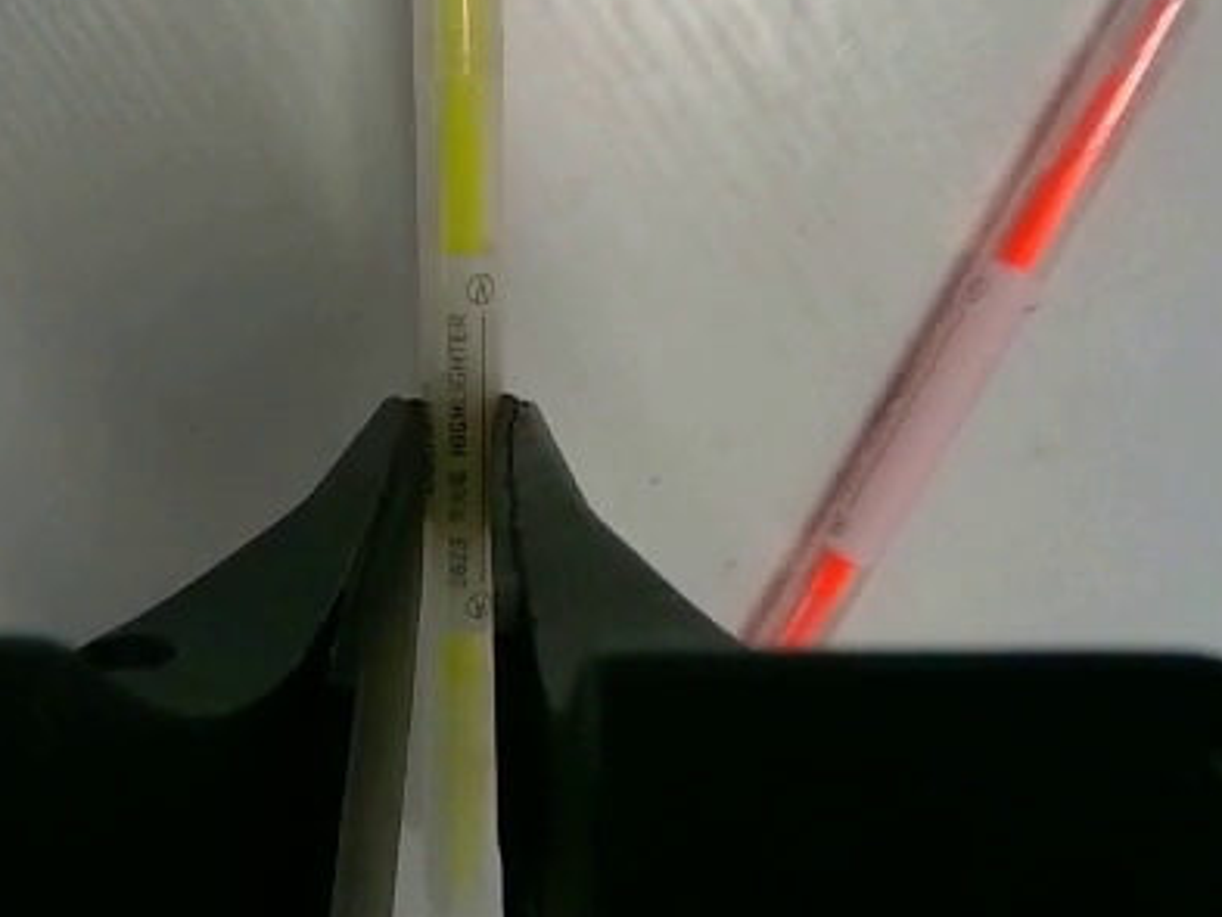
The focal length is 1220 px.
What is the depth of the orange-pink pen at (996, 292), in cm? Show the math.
Real size ≈ 1.1 cm
Edge pixels: (964, 273), (1028, 311)
Apparent size = √((1028 − 964)² + (311 − 273)²) = 74 px
Depth = focal length × real size / apparent size = 1220 × 1.1 / 74 = 18.1 cm
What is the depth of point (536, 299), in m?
0.173
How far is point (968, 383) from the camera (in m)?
0.180
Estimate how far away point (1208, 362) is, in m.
0.183
